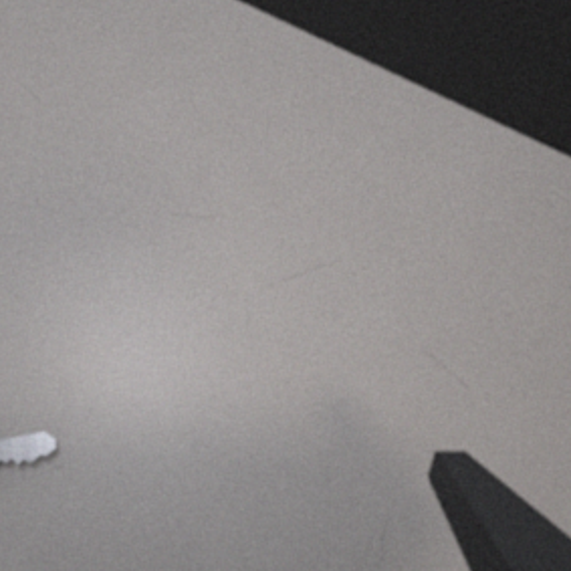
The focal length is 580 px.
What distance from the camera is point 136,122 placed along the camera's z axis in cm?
21.6

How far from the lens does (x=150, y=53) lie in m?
0.235

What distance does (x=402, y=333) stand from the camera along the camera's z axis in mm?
176

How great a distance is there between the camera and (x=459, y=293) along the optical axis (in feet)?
0.603

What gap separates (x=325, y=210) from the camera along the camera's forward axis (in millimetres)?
198

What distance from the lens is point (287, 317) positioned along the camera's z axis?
177 millimetres

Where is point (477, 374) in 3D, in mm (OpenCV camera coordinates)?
(51, 25, 171)

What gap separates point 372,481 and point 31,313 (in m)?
0.113

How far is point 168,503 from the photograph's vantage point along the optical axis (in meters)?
0.146

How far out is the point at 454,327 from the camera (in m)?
0.178

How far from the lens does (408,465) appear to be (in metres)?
0.156

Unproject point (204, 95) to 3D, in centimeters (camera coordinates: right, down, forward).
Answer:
(-3.2, -7.1, 22.3)

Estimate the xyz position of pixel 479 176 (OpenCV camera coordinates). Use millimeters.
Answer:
(61, -34, 207)
